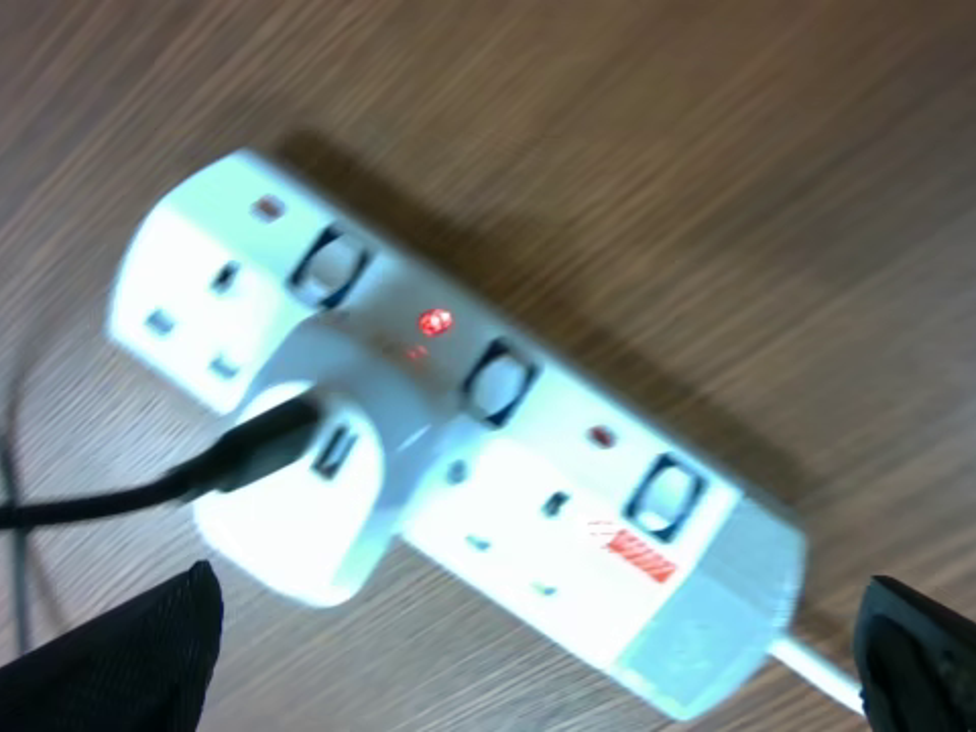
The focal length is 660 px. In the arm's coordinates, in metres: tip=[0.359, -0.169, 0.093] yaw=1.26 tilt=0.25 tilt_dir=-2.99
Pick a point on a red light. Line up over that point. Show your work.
Red light: at (434, 322)
Going straight down, the gripper lands at: (576, 433)
Gap right in the image ≈ -0.039 m
Gap up in the image ≈ 0.029 m
Image right, in the arm's axes = (cos(yaw), sin(yaw)) = (cos(1.26), sin(1.26)) = (0.306, 0.952)
Image up, in the arm's axes = (-sin(yaw), cos(yaw)) = (-0.952, 0.306)
Move = gap right × image right + gap up × image up = -0.039 × (0.306, 0.952) + 0.029 × (-0.952, 0.306) = (-0.040, -0.028) m
New position = tip + move = (0.359, -0.169) + (-0.040, -0.028) = (0.319, -0.197) m
Distance to move = √((-0.040)² + (-0.028)²) = 0.049 m
Lined up before moving (within 0.02 m)? 0.049 ≥ 0.02, so no
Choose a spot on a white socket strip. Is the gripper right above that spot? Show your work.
White socket strip: at (489, 458)
Going straight down, the gripper lands at: (576, 433)
Gap right in the image ≈ -0.024 m
Gap up in the image ≈ -0.008 m
Image right, in the arm's axes = (cos(yaw), sin(yaw)) = (cos(1.26), sin(1.26)) = (0.306, 0.952)
Image up, in the arm's axes = (-sin(yaw), cos(yaw)) = (-0.952, 0.306)
Move = gap right × image right + gap up × image up = -0.024 × (0.306, 0.952) + (-0.008) × (-0.952, 0.306) = (0.000, -0.025) m
New position = tip + move = (0.359, -0.169) + (0.000, -0.025) = (0.359, -0.194) m
Distance to move = √(0.000² + (-0.025)²) = 0.025 m
Lined up (within 0.02 m)? 0.025 ≥ 0.02, so no
